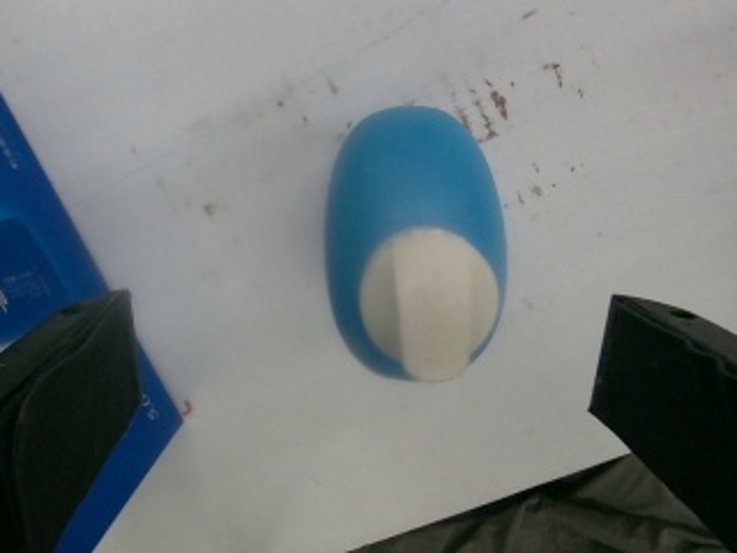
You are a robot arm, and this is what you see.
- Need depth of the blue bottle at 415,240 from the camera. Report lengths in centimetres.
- 11.7 cm
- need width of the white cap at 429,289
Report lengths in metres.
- 0.032 m
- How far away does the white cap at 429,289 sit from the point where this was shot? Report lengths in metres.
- 0.111 m
